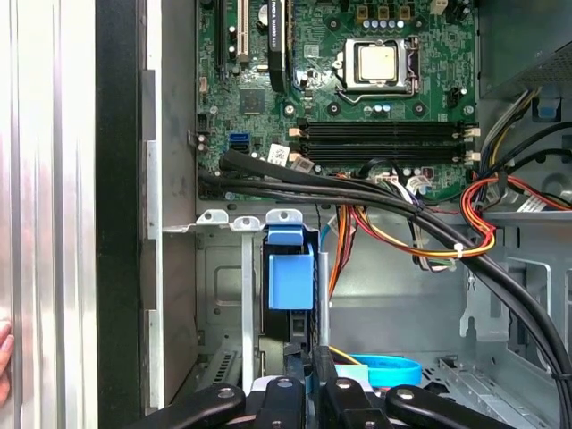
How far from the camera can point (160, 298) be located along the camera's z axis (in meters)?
0.160

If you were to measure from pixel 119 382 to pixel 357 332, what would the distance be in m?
0.224

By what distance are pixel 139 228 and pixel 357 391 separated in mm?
109

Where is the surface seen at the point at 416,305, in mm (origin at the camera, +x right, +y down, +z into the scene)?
(120, 80, 326)

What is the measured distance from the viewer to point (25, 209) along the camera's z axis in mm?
326

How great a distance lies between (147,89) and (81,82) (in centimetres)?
22.2

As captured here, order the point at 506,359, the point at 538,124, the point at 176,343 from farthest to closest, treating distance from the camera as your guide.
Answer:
the point at 538,124
the point at 506,359
the point at 176,343

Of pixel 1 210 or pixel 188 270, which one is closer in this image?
pixel 188 270

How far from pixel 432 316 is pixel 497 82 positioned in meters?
0.212

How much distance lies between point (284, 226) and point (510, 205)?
0.244 m

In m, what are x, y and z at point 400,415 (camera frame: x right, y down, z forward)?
(0.032, 0.055, 0.098)

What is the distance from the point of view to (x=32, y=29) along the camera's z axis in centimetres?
32.6

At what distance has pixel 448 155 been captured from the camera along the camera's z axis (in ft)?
0.997

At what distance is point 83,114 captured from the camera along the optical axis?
0.325m

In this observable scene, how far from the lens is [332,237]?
0.324 meters

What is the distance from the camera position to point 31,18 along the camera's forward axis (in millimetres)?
326

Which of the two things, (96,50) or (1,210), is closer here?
(96,50)

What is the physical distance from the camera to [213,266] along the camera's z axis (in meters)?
0.321

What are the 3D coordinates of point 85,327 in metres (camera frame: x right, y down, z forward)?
(-0.186, 0.101, 0.324)

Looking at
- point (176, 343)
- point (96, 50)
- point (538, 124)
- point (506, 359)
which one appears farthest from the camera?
point (538, 124)

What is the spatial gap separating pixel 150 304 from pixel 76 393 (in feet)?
0.817

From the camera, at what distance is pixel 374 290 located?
326 mm

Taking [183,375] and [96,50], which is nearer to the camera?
[96,50]
